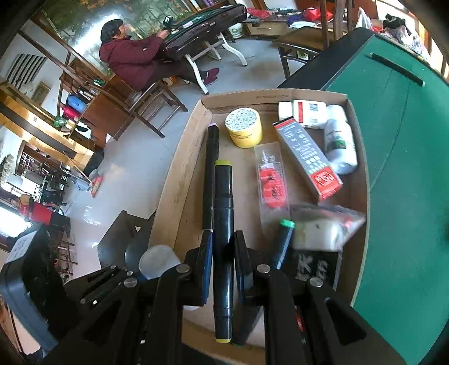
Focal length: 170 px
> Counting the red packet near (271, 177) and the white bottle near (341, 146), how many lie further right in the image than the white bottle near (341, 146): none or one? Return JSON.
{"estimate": "none"}
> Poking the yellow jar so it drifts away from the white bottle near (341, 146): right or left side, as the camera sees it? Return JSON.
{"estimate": "right"}
